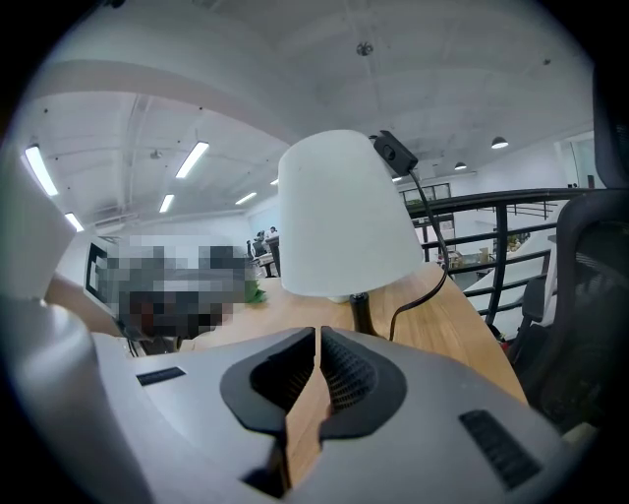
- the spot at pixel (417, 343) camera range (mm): 262
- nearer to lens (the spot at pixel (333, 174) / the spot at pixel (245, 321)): spot at pixel (333, 174)
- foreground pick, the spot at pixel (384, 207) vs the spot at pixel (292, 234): spot at pixel (384, 207)
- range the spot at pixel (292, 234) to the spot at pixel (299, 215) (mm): 25
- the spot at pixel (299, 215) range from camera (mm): 162
